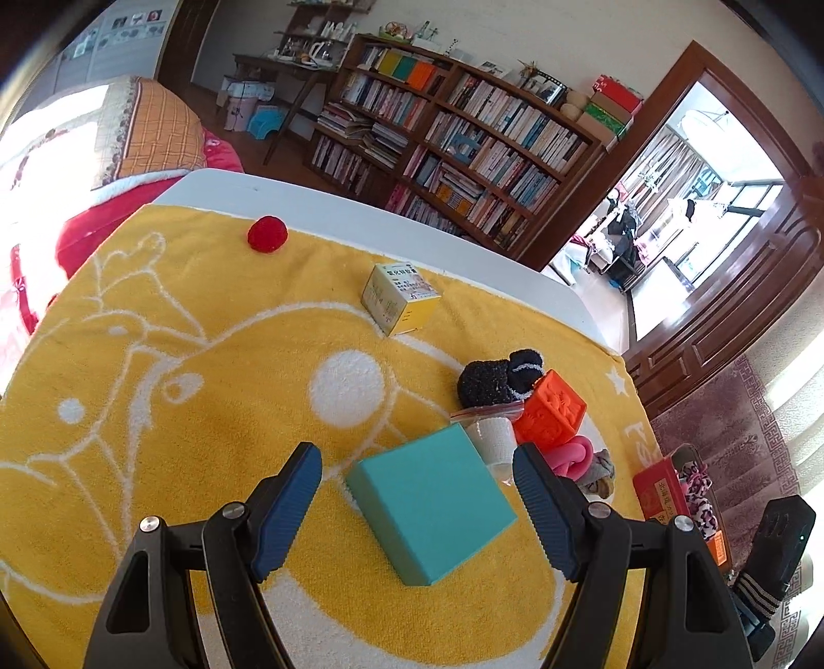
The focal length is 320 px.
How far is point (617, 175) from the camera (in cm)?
112.0
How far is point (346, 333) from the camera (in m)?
0.265
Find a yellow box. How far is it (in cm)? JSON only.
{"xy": [399, 298], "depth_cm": 26.0}
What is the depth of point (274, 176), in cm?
163.5
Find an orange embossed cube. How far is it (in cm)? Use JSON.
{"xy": [553, 412], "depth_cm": 24.3}
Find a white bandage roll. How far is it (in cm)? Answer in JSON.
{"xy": [493, 435], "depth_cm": 21.9}
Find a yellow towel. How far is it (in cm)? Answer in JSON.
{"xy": [181, 365], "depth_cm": 17.7}
